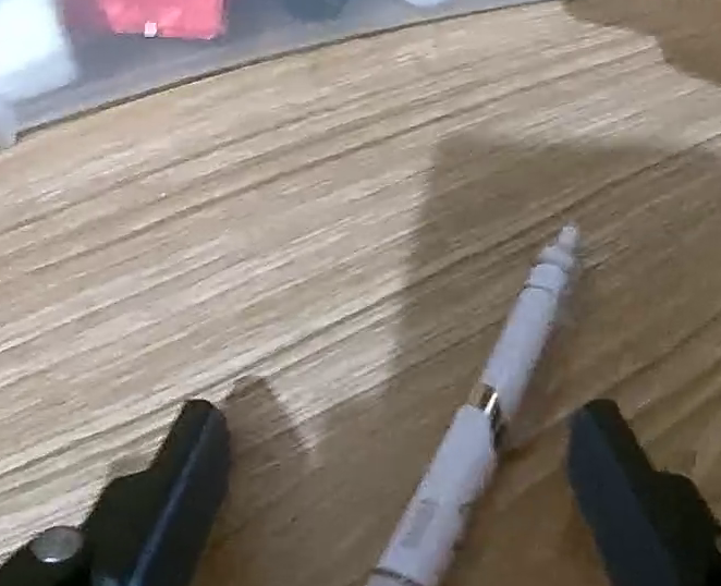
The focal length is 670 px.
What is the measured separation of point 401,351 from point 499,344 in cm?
2.1

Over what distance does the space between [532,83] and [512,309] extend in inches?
3.76

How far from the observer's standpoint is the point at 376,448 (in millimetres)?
131

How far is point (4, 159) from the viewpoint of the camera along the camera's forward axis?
17.9 cm

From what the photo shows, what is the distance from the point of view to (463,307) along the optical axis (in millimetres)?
151

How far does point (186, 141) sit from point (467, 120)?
8.2cm

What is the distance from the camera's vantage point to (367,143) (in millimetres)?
183

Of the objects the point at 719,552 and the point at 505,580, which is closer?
the point at 719,552

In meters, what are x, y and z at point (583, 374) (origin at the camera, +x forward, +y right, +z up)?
(0.140, 0.048, -0.018)

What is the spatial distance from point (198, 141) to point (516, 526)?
131 mm

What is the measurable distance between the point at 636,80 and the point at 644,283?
0.090 metres

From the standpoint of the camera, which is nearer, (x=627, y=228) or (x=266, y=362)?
(x=266, y=362)

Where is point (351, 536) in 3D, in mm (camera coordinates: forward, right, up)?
(120, -2, -46)

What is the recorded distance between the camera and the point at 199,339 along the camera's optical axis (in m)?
0.145

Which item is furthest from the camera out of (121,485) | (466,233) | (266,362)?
(466,233)

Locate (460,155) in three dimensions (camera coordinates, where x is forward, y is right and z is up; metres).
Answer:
(0.181, 0.027, 0.038)

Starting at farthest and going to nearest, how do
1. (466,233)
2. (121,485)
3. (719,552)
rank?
(466,233) → (121,485) → (719,552)

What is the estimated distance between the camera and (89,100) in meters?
0.185

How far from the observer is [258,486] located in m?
0.125

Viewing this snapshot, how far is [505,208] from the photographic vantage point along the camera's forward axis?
169 millimetres

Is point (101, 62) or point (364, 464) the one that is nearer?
point (364, 464)

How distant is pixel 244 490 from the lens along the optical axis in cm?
12.5
